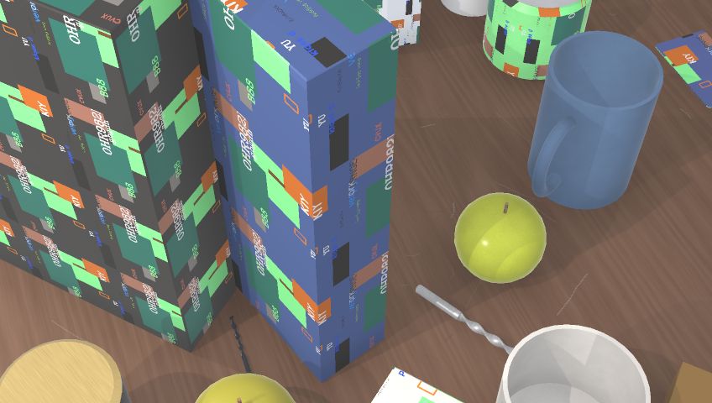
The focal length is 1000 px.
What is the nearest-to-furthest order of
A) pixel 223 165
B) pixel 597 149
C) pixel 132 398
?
pixel 223 165, pixel 132 398, pixel 597 149

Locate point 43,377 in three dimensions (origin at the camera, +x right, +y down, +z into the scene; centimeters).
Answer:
(-18.2, 10.3, 58.3)

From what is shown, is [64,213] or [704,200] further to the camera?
[704,200]

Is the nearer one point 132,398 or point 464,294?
point 132,398

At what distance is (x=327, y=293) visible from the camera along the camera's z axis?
62.1cm

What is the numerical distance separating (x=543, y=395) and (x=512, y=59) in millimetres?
314

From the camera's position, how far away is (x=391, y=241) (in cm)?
78.0

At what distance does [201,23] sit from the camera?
1.764 feet

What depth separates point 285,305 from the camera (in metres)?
0.68

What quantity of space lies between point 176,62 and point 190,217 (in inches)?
4.83

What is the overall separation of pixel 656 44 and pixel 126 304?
0.53 metres

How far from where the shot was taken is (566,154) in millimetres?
760

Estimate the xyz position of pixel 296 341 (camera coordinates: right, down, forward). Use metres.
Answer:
(-0.041, 0.098, 0.699)

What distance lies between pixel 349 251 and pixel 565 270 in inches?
9.01

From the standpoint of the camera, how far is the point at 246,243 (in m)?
0.68

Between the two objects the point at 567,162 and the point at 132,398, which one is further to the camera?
the point at 567,162

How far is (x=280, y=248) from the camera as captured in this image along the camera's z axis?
62.4 centimetres

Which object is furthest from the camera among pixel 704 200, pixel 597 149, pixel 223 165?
pixel 704 200

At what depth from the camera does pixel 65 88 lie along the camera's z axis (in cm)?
53.6

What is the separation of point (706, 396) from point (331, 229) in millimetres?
280

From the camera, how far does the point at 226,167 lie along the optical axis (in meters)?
0.63

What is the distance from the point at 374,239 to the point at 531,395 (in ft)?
0.57

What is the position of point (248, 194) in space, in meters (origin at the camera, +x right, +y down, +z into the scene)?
(-0.066, -0.004, 0.620)
